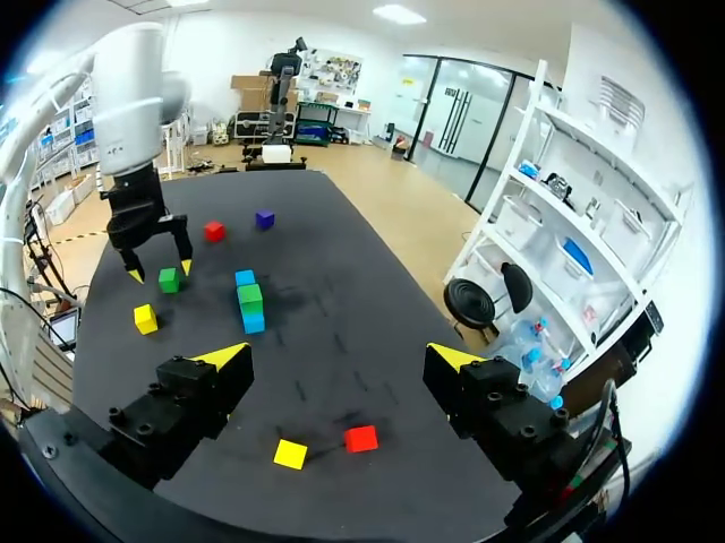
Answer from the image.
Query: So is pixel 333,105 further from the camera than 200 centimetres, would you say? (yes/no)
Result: Yes
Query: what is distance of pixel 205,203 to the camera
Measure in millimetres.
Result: 541 millimetres, roughly.
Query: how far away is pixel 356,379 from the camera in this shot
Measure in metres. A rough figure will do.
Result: The depth is 0.31 metres.
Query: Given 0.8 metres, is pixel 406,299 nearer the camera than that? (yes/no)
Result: Yes
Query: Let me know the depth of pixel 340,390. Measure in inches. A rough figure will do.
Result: I'd say 11 inches.
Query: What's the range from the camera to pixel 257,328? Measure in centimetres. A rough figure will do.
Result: Depth: 32 centimetres.
